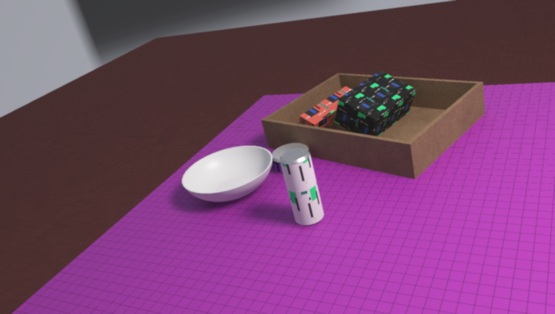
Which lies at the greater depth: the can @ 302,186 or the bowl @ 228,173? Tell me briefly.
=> The bowl, by depth.
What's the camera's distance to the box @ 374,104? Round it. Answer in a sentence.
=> That's 1.13 m.
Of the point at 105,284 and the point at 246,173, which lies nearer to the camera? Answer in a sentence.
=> The point at 105,284 is closest.
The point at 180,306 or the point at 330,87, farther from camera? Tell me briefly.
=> Looks like the point at 330,87.
